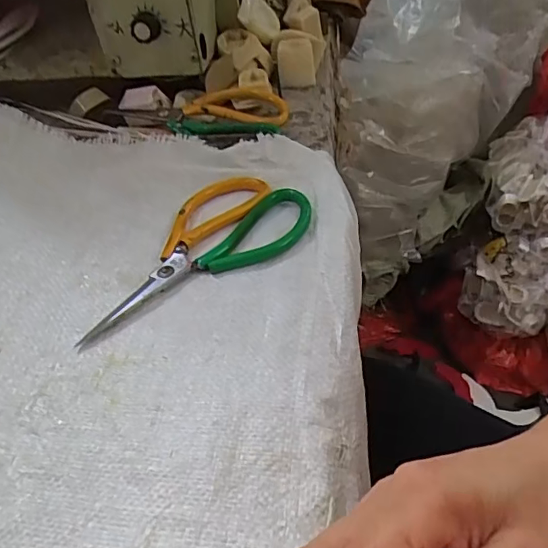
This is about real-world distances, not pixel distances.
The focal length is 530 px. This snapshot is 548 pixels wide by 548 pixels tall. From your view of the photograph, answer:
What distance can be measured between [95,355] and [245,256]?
0.120 m

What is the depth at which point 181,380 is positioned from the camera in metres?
0.317

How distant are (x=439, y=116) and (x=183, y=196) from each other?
66.7 cm

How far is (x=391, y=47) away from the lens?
37.66 inches

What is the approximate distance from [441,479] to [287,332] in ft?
0.553

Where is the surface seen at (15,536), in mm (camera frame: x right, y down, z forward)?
(-126, 128, 260)

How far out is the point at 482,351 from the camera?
1.090 meters

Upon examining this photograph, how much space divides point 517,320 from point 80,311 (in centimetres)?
89.0

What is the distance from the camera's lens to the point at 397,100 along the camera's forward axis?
940mm

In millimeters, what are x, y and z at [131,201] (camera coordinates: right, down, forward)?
(-121, -62, 453)

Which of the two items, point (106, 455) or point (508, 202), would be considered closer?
point (106, 455)

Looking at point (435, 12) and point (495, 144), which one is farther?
point (495, 144)

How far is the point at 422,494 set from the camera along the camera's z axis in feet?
0.569

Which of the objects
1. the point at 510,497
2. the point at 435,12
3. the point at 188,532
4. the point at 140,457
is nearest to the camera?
the point at 510,497

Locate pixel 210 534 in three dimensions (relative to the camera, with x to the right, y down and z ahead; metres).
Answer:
(-0.030, 0.123, 0.252)

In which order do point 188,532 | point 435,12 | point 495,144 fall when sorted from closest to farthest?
point 188,532 < point 435,12 < point 495,144

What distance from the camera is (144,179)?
0.472 meters

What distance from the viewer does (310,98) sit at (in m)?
0.557

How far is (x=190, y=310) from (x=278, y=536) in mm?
157

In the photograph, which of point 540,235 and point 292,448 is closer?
point 292,448

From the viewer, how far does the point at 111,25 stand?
517mm

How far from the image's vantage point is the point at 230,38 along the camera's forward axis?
0.574m

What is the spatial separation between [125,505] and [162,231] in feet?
0.707
